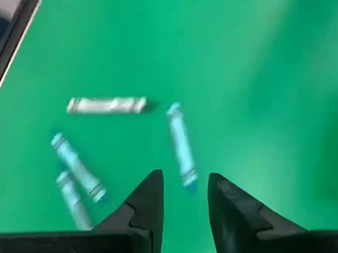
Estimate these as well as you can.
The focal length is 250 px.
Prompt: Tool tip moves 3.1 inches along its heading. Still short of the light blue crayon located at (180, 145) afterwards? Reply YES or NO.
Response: YES

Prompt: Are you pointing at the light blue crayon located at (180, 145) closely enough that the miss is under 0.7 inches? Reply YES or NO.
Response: NO

